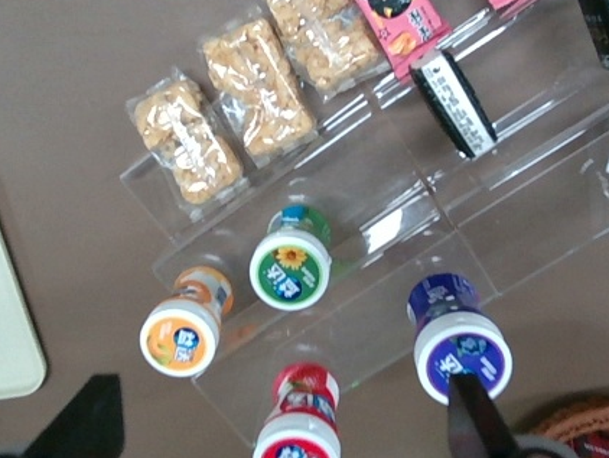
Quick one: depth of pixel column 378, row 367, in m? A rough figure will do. 0.43m
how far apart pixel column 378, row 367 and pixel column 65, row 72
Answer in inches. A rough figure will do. 15in
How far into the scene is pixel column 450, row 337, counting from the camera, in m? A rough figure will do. 0.33m
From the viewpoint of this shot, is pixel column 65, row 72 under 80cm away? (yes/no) yes
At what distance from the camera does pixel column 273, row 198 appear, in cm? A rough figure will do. 54cm
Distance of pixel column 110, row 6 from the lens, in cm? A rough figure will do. 50cm
